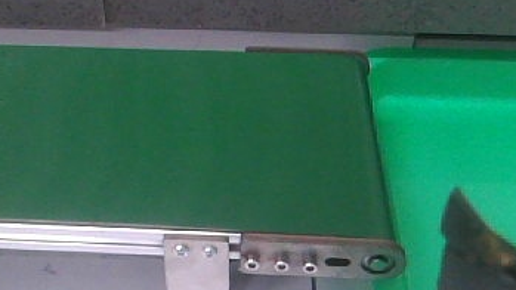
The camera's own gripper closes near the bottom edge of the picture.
Question: Should the hand be moved left or right to match up with the belt near x=43, y=130?
Answer: left

Question: Compute the distance along the gripper's forward axis from the finger tips to the belt near x=43, y=130. Round it.
Answer: 29cm

